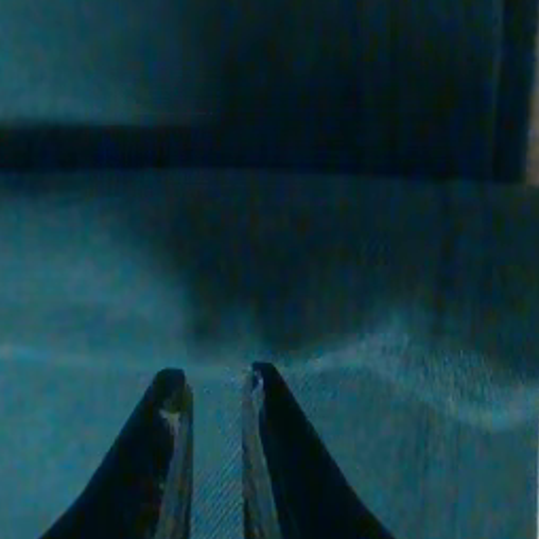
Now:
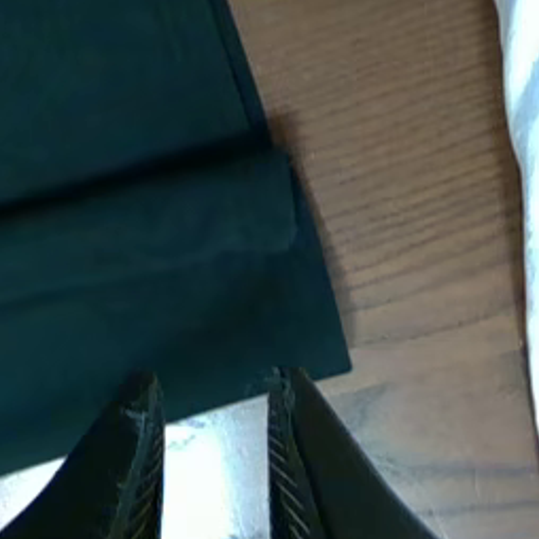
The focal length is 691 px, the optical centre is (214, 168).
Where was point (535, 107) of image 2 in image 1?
out of view
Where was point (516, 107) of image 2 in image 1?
out of view
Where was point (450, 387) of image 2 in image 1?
out of view
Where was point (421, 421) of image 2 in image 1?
out of view
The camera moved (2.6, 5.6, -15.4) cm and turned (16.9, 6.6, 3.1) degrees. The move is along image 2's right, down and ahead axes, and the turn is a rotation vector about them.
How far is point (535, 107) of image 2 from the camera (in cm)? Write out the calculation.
Same point in image 1: out of view, so can't triangulate
Depth: about 22.0 cm
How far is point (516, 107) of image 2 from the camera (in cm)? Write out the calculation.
Same point in image 1: out of view, so can't triangulate
Depth: about 22.9 cm
